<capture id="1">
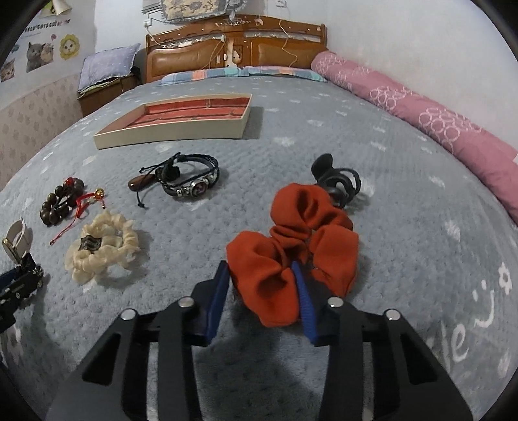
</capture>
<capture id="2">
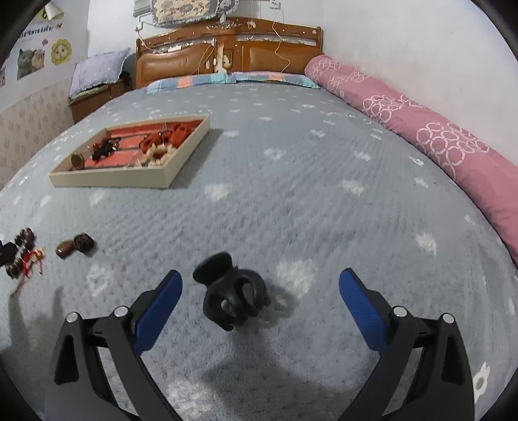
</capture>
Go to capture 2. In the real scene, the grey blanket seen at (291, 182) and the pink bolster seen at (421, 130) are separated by 0.54 m, point to point.
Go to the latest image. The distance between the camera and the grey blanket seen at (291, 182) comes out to 0.27 m.
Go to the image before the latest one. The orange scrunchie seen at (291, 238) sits 0.12 m from the camera.
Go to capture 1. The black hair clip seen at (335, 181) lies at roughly 0.18 m from the camera.
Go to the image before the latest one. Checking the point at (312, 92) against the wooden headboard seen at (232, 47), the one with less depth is the point at (312, 92).
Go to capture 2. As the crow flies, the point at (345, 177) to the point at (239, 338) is 0.27 m.
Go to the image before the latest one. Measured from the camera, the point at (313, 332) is 0.06 m away.
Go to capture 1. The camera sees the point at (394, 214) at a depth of 0.18 m.
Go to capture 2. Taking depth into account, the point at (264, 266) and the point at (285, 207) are 0.09 m apart.
